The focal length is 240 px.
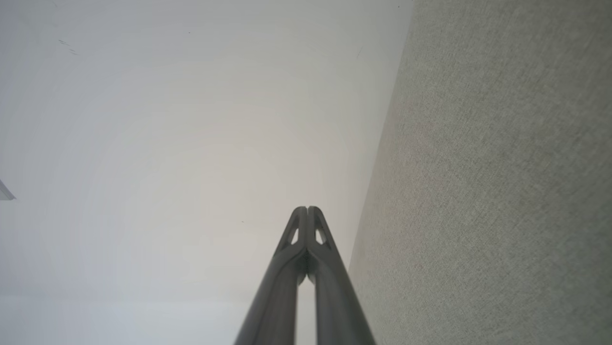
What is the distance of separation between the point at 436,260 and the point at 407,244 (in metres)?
0.049

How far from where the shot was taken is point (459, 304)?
0.168 meters

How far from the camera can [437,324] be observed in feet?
0.630

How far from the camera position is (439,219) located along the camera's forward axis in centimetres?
19.4

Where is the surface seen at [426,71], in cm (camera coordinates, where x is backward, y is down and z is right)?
(-22.3, -9.3, 11.1)

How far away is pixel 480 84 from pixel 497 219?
8.7 centimetres

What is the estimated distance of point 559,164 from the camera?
0.352 feet

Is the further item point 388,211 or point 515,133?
point 388,211

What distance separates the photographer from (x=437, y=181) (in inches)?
7.76

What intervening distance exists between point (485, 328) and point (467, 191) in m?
0.092

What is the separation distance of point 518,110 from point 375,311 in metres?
0.322

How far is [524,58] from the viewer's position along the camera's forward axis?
0.413 ft

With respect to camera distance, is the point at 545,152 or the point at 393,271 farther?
the point at 393,271

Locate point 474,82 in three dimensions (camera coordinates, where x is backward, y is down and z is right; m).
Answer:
(-0.161, -0.061, 0.114)

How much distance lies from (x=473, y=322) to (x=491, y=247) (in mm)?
59

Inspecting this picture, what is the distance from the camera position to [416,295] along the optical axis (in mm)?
226

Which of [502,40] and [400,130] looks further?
[400,130]

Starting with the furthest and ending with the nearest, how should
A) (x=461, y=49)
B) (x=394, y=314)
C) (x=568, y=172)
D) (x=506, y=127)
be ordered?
1. (x=394, y=314)
2. (x=461, y=49)
3. (x=506, y=127)
4. (x=568, y=172)

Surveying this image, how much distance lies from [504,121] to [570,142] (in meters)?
0.038

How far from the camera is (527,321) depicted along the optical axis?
0.387 feet

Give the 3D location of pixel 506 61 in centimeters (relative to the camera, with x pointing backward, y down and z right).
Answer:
(-13.7, -6.4, 11.6)

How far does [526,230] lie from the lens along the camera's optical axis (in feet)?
0.400

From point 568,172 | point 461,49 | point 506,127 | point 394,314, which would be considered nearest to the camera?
point 568,172
